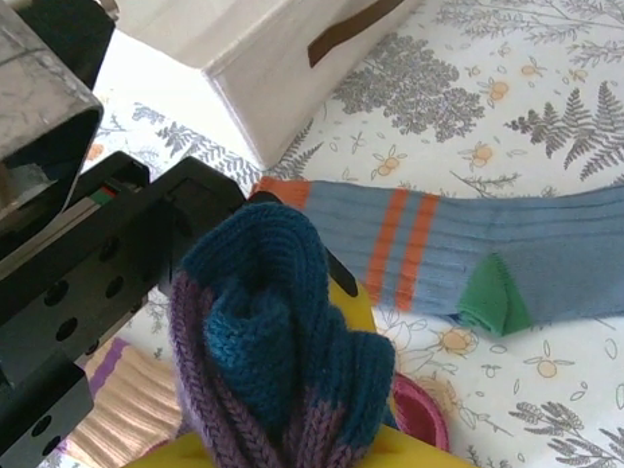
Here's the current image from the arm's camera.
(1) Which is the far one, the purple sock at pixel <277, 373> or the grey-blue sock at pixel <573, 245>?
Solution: I'd go with the grey-blue sock.
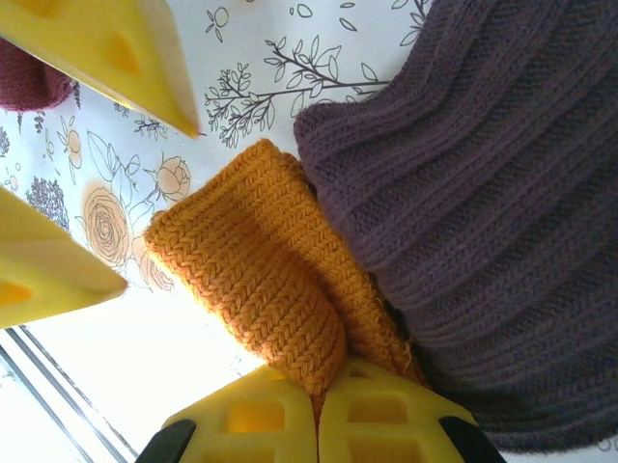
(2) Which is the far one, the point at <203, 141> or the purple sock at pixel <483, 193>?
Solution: I'd go with the point at <203, 141>.
